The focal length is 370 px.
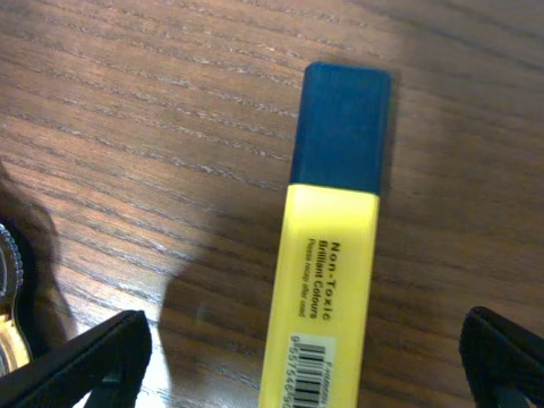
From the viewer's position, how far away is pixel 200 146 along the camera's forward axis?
0.116 meters

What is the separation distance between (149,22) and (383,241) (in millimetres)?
103

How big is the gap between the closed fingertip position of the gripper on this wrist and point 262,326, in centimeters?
1.8

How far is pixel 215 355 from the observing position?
11.0 centimetres

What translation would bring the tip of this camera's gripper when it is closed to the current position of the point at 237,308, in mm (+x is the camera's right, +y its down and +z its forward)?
(-18, -3, 16)

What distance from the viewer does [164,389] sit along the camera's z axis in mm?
110

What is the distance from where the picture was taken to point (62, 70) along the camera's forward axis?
0.121m

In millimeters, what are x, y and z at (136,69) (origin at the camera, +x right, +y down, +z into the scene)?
(-43, -43, 120)

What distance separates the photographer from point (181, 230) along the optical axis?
0.114 m

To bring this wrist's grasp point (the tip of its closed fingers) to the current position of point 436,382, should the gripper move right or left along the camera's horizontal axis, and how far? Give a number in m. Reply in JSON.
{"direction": "right", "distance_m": 0.042}

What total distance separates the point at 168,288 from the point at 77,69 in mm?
75

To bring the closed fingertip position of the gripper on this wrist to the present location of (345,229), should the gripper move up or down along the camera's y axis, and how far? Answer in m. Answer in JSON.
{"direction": "up", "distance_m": 0.028}

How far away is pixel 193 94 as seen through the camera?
11.8 cm

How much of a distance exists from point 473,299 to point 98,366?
10.1 cm

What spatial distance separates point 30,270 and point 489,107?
0.490 ft

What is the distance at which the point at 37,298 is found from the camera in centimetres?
11.5

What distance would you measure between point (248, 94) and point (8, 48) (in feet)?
0.257

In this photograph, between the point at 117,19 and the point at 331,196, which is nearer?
the point at 331,196

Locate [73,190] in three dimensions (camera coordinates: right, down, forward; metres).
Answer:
(-0.061, -0.004, 0.117)

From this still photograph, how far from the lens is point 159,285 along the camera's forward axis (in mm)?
113

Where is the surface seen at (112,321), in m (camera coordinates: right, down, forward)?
(-0.036, 0.026, 0.086)

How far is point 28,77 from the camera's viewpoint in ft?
0.400
